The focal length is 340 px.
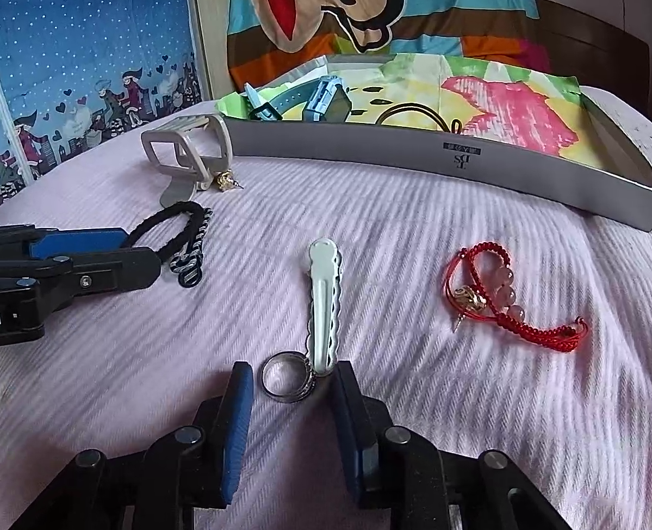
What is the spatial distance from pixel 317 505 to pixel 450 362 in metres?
0.064

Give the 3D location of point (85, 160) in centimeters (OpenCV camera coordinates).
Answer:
(-20.0, -9.4, 22.0)

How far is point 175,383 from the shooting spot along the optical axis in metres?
0.103

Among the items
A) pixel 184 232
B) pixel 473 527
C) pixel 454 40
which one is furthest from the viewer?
pixel 454 40

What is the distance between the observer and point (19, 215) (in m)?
0.166

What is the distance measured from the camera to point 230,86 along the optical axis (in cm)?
126.6

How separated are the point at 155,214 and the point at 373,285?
0.453ft

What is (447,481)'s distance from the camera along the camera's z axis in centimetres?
6.5

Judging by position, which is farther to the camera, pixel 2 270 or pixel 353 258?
pixel 353 258

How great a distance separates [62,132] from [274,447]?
92.3 cm

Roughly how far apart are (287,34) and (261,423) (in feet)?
4.522

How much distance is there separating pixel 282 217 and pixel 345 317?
68mm

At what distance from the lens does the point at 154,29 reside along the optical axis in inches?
30.27

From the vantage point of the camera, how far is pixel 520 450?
0.259 feet

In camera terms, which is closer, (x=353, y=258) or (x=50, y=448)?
(x=50, y=448)

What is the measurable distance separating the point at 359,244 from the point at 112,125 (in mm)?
942

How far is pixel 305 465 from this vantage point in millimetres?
87

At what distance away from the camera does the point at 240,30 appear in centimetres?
113.0

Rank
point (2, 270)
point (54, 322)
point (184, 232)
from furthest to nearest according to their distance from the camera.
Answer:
1. point (184, 232)
2. point (54, 322)
3. point (2, 270)

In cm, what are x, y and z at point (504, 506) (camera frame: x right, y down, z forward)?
(4.2, 5.2, 5.2)

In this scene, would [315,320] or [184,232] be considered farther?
[184,232]

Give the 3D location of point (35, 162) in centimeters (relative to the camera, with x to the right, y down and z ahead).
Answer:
(-69.4, -27.2, 55.7)

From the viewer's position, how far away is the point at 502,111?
0.291 m
